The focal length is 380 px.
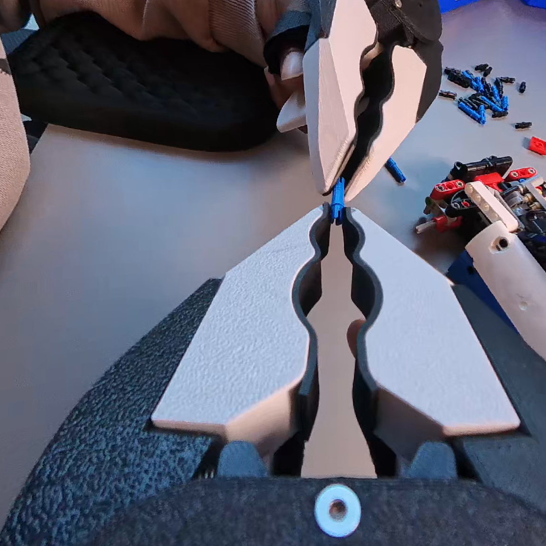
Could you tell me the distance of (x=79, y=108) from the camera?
0.853 ft

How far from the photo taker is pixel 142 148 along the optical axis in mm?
265

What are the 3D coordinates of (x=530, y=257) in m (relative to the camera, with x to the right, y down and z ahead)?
(0.131, -0.008, 0.171)

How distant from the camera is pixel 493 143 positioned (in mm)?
291

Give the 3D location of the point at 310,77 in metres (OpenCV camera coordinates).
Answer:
(0.018, -0.084, 0.156)

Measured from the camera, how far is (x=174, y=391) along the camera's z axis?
75 millimetres

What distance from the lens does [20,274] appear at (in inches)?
8.45

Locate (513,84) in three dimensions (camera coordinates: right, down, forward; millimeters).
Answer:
(254, -199, 346)

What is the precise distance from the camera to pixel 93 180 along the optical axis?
249 mm

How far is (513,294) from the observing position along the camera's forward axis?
0.573 ft

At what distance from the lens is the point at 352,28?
0.160 m

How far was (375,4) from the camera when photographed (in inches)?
6.90
